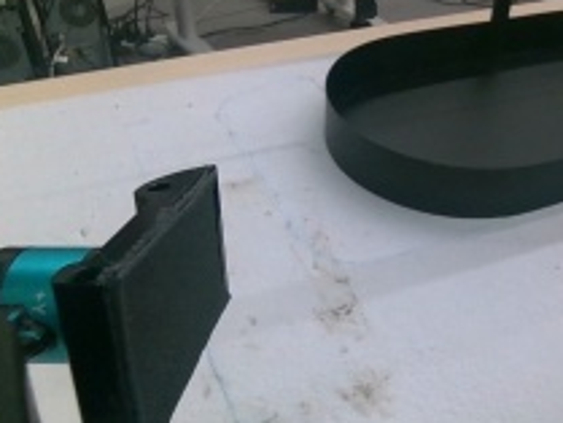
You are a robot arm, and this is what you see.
Which one is deeper in the image, the spot at column 71, row 311 or the tray at column 443, row 176?

The tray at column 443, row 176.

How far is the spot at column 338, row 348 from me, looking through this camera?

8.8 in.

depth of the spot at column 30, row 90

15.9 in.

If you measured from the camera, how much farther would the spot at column 456, row 4 be than the spot at column 400, row 216?

76.8 in.

Is it more than 20 in from the camera to the spot at column 160, row 144?

No.

Not the pixel distance, the real one: how far is the tray at column 443, row 176 from the spot at column 30, row 90?

10.9 in.

what depth is the spot at column 211, row 386 at

8.6 in.

